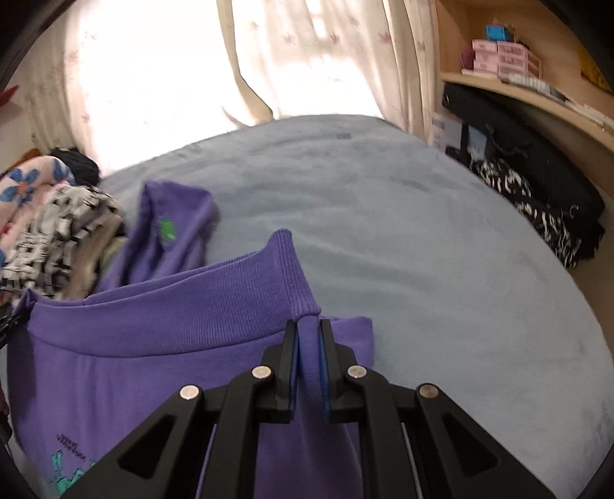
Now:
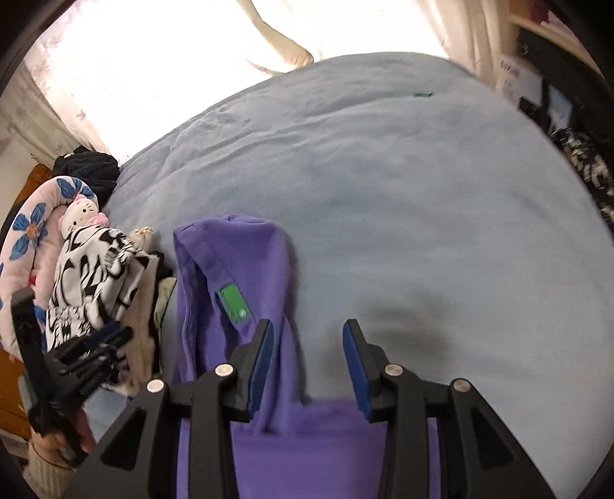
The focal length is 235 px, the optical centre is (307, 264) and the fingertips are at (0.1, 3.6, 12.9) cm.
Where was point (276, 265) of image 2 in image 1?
[202, 213]
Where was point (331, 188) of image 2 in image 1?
[254, 182]
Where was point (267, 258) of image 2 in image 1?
[197, 208]
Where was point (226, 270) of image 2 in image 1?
[169, 211]
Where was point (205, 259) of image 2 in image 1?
[159, 200]
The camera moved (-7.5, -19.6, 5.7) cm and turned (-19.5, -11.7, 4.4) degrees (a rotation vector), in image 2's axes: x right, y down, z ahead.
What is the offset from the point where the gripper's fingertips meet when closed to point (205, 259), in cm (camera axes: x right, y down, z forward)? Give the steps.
In image 1: (159, 200)
Lens distortion: too large to triangulate
Depth by eye ≈ 26.8 cm
Right of the camera ≈ -12.4 cm
Down from the camera ≈ -0.6 cm
Offset = (right, down, depth) − fingertips = (-12.4, -0.6, 26.8) − (0.1, 3.6, 12.9) = (-12.5, -4.2, 13.9) cm
Between the fingers? no
